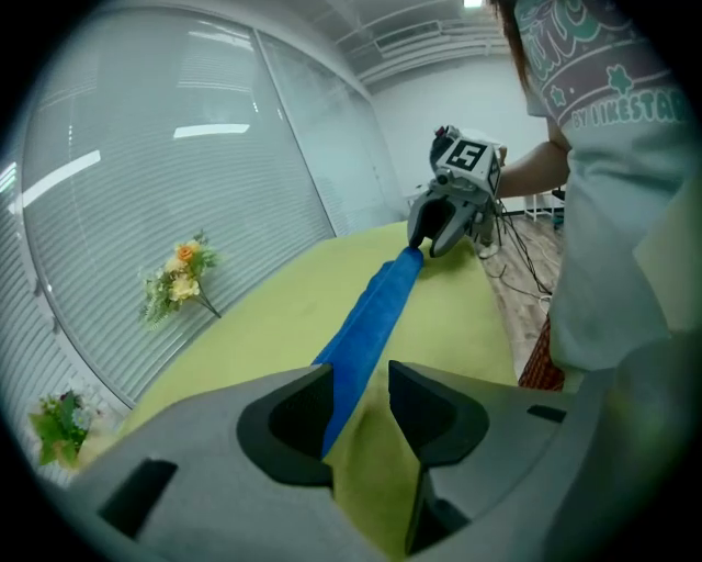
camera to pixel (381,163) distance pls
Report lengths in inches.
69.9 in
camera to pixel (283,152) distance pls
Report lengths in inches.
24.3 in
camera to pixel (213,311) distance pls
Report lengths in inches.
15.3 in
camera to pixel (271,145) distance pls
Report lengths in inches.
22.1 in
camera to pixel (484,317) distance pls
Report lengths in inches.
5.6 in
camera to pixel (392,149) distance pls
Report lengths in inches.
84.6 in
